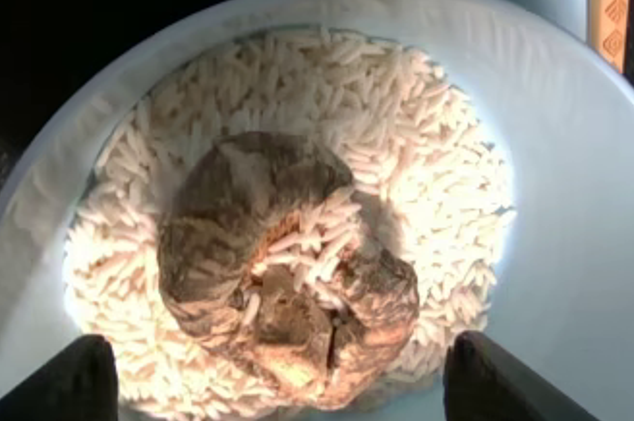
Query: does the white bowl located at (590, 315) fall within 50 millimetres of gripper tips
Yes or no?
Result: no
